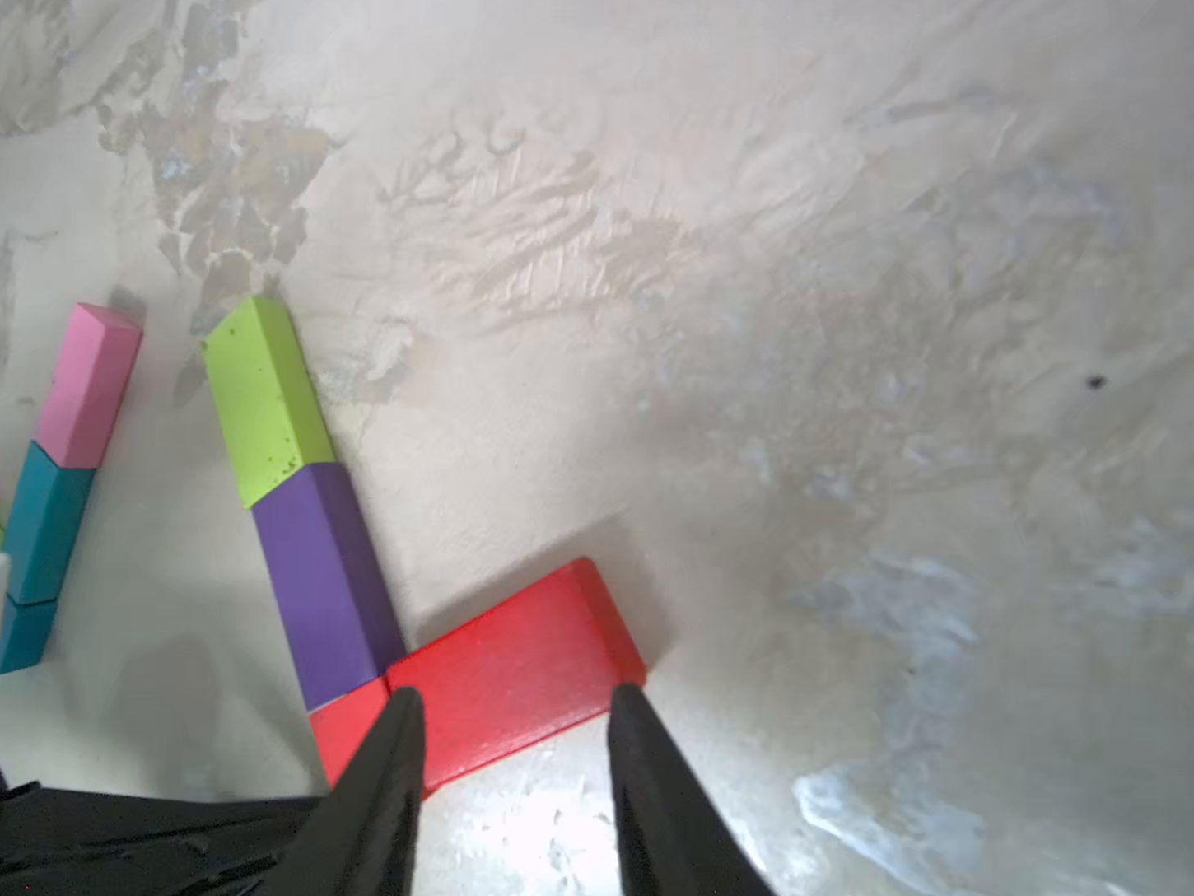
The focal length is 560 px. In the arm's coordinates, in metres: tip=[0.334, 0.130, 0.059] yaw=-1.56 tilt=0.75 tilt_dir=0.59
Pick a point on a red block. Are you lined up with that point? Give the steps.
Red block: at (522, 673)
Where the gripper would land if lowered vertically: (585, 675)
Error right in the picture ~ -0.016 m
Error up in the picture ~ -0.002 m
Picture right, in the arm's axes = (cos(yaw), sin(yaw)) = (cos(-1.56), sin(-1.56)) = (0.011, -1.000)
Picture up, in the arm's axes = (-sin(yaw), cos(yaw)) = (1.000, 0.011)
Move = error right * picture right + error up * picture up = -0.016 * (0.011, -1.000) + (-0.002) * (1.000, 0.011) = (-0.002, 0.016) m
New position = tip + move = (0.334, 0.130) + (-0.002, 0.016) = (0.332, 0.146) m
Length of the move = sqrt((-0.002)**2 + 0.016**2) = 0.016 m
Lined up (within 0.02 m)? 0.016 < 0.02, so yes
